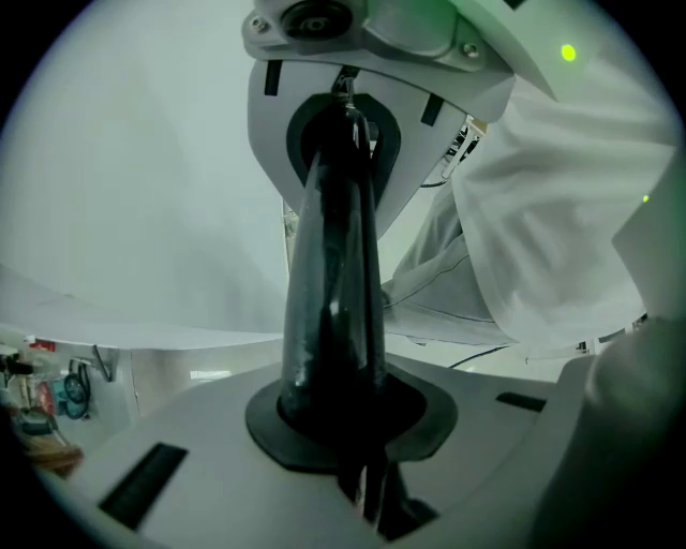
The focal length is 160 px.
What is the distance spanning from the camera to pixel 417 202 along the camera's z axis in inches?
58.67

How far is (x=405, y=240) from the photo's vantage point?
1.30 m
